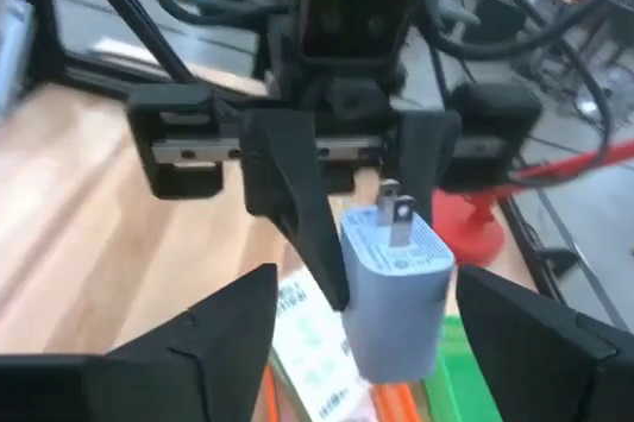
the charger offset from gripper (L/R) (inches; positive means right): 0.3
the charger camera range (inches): 4.4
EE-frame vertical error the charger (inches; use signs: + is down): -0.2
